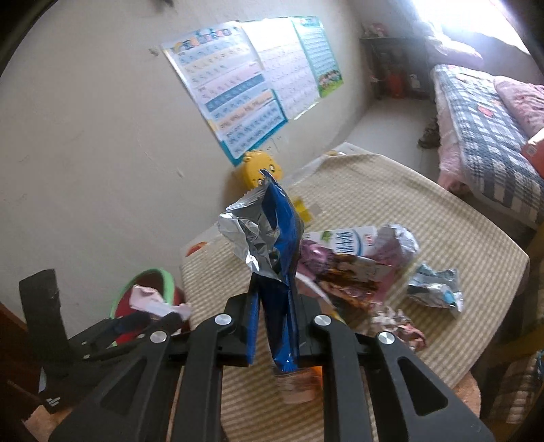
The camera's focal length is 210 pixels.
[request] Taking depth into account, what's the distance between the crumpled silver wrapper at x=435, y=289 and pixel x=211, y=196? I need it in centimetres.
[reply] The distance is about 74.8 cm.
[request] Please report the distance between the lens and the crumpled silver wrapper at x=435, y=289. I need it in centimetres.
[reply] 18.4 cm.
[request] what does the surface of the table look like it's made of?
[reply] It looks like light-coloured wood or a wood-effect laminate.
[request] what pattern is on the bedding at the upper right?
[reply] blue and white checks
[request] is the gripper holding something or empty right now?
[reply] holding a wrapper
